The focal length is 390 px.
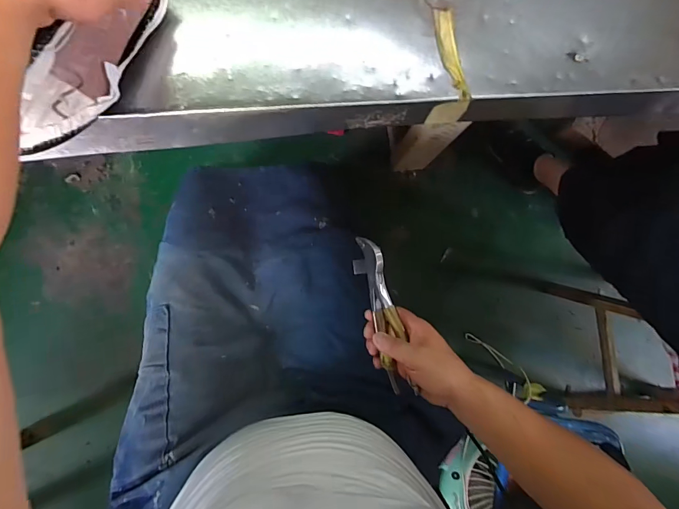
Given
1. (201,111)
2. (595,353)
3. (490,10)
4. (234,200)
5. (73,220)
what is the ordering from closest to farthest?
(201,111)
(490,10)
(234,200)
(73,220)
(595,353)

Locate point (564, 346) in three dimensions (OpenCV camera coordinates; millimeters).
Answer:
(688, 282, 1177)

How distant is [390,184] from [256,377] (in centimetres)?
74.1

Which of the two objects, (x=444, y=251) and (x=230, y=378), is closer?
(x=230, y=378)

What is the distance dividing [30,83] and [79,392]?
0.966 metres

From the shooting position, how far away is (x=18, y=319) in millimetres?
978

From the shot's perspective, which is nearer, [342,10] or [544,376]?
[342,10]

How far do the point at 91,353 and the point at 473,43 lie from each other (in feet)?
3.748

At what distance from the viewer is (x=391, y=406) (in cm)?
51.6

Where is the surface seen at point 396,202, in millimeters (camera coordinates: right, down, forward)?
(168, -154, 1138)

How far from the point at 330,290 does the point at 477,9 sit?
0.400 meters

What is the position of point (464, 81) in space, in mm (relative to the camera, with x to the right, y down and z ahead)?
(144, -200, 444)

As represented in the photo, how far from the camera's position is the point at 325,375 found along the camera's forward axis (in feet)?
1.785

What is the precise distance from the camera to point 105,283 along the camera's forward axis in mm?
1066

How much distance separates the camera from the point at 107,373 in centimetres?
105.1

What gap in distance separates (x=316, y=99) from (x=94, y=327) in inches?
38.29

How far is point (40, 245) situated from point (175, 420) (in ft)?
2.646

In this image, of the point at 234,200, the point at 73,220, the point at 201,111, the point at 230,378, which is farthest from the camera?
the point at 73,220

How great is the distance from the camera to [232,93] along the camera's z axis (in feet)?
1.373

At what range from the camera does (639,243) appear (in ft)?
2.680

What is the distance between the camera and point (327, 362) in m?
0.548

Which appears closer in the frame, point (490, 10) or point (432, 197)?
point (490, 10)

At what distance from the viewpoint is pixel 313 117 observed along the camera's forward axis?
0.447 meters
